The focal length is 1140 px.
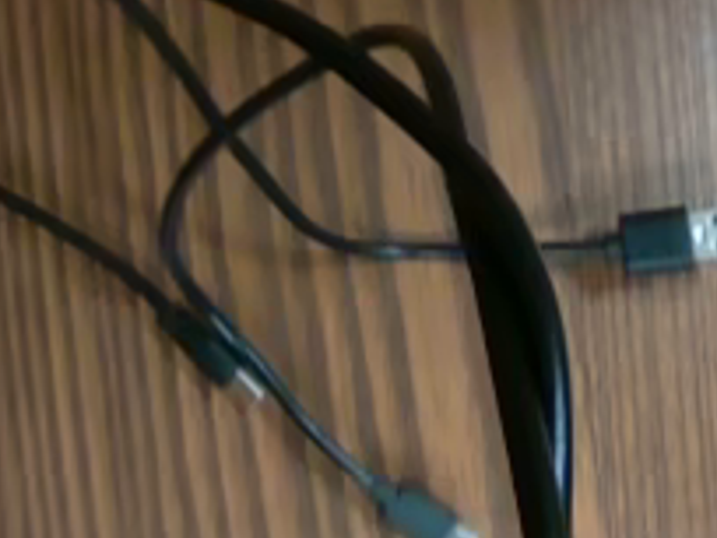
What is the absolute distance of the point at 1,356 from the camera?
0.886 ft

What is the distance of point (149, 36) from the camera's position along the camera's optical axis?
0.271m

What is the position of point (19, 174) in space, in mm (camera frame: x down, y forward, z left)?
(-22, 271, 74)

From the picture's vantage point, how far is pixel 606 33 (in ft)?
0.884

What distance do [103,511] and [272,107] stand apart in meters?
0.098

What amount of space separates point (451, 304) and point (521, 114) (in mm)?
48

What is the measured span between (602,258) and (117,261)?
0.364ft

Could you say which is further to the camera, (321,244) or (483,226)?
(321,244)

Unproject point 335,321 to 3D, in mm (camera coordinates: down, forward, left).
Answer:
(12, 269, 4)

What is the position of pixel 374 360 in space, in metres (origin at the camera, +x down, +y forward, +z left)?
(0.021, 0.269, -0.005)

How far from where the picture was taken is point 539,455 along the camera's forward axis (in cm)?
9.2

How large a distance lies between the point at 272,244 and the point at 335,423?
0.143 feet

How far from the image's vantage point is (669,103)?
26.9 centimetres

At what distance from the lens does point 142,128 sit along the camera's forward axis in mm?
270

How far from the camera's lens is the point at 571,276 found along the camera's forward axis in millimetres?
268

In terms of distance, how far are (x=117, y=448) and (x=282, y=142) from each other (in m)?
0.078

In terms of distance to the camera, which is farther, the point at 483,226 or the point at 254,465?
the point at 254,465

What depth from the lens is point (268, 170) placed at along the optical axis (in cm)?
27.0

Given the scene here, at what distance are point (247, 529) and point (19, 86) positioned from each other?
0.112 meters

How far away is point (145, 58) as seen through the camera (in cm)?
27.1
